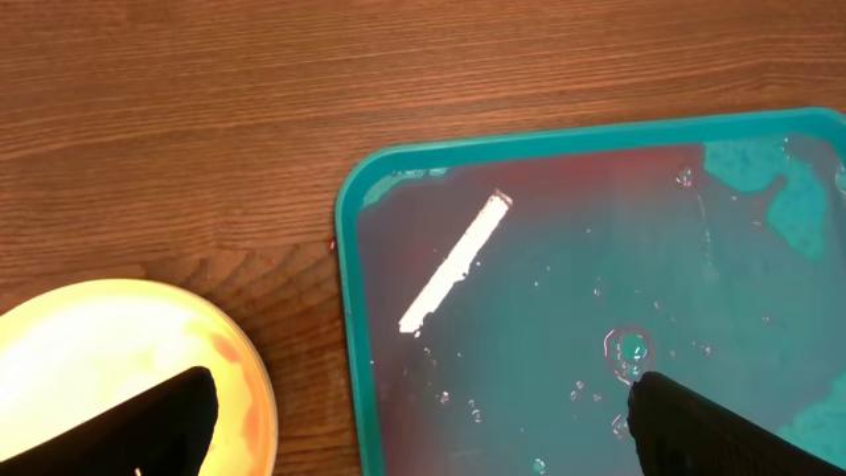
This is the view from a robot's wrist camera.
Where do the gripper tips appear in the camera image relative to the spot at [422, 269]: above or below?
below

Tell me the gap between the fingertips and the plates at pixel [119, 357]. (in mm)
258

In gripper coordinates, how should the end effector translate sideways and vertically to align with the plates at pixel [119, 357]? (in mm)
190 to the left, then 111 down

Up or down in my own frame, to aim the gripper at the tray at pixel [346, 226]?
down

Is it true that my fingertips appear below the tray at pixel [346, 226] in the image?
yes

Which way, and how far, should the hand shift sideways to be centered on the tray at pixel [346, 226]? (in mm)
52 to the left

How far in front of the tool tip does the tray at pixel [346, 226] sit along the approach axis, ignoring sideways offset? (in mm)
191

